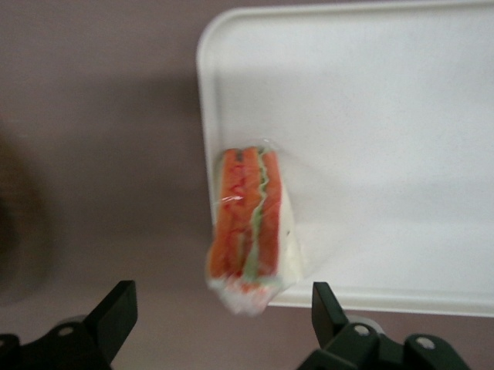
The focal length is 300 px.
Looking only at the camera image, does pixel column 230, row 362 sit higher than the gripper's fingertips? no
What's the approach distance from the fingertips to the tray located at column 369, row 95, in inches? 3.2
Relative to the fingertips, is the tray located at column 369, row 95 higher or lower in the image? higher
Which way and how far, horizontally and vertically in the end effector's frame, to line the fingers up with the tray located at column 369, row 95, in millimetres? right by 103; up by 111
